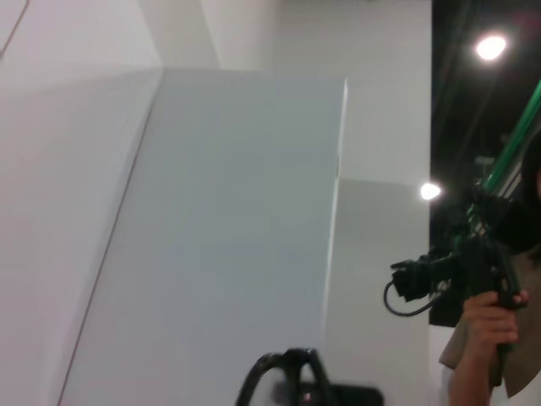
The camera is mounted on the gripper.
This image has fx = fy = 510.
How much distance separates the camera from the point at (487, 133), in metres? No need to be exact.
3.97m

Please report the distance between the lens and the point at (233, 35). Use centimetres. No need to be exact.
169cm

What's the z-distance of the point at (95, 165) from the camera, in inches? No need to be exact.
33in

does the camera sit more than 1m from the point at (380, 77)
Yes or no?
yes

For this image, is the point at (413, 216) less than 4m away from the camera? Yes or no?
yes

